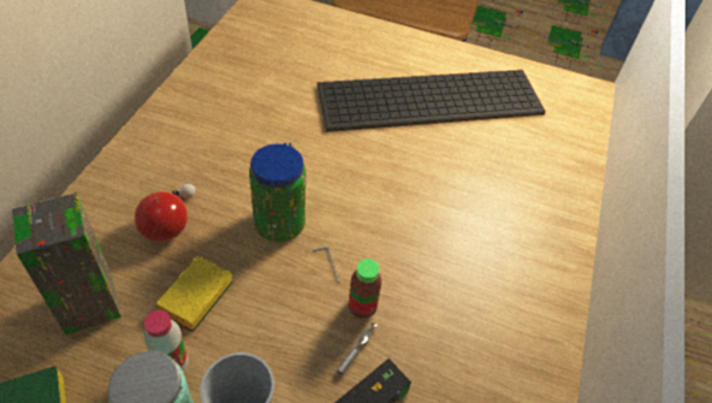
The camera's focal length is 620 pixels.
From where the picture was taken, the point at [255, 143] is about 111.5 cm away.
The range offset of the point at [237, 34] beyond the box at [65, 262] is 55.3 cm.
The keyboard at [427, 100] is at a depth of 119.4 cm.
Taking depth into account, the keyboard at [427, 100] and the box at [65, 262] are 70.6 cm apart.
Measured from the camera, the cup at [238, 395] is 81.5 cm away.
Depth comparison of the point at [334, 87] and the point at [76, 235]: the farther is the point at [334, 87].
Taking the point at [168, 344] as the reference, the point at [331, 128] is farther away by 35.7 cm.
